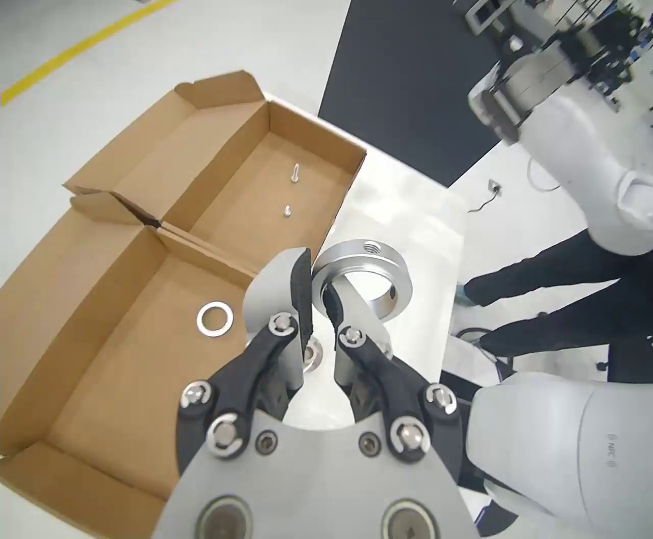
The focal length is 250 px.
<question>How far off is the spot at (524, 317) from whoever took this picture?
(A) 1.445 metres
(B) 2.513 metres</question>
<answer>(A) 1.445 metres</answer>
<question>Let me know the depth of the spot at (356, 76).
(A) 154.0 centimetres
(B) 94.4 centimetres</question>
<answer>(B) 94.4 centimetres</answer>
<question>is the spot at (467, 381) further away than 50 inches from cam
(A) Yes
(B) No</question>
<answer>(B) No</answer>
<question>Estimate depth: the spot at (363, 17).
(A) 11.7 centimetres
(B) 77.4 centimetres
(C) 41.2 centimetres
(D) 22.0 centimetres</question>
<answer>(B) 77.4 centimetres</answer>
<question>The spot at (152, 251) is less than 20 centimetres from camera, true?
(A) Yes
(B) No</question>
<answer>(B) No</answer>
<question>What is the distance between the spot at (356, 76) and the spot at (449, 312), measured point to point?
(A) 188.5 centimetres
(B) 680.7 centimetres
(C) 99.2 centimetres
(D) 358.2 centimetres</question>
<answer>(C) 99.2 centimetres</answer>
